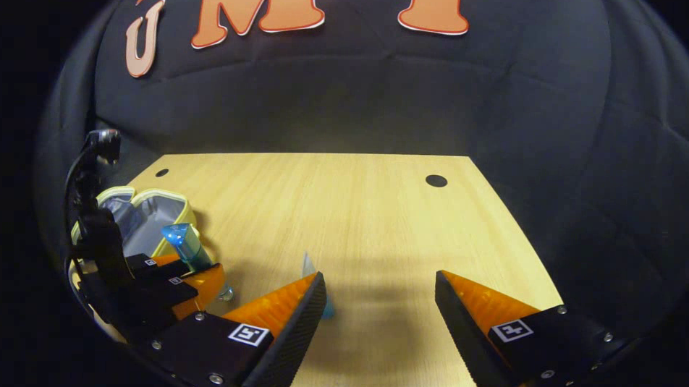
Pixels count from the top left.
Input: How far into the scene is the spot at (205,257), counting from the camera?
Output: roughly 23.5 cm
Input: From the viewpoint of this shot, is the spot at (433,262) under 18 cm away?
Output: no
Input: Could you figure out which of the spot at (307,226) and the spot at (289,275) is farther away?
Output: the spot at (307,226)
